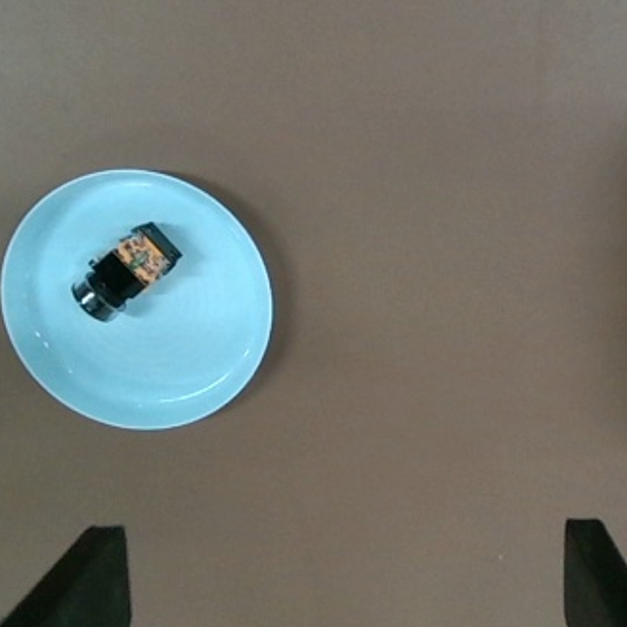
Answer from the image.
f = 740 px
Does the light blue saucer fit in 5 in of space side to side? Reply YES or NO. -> NO
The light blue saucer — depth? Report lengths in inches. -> ~20.9 in
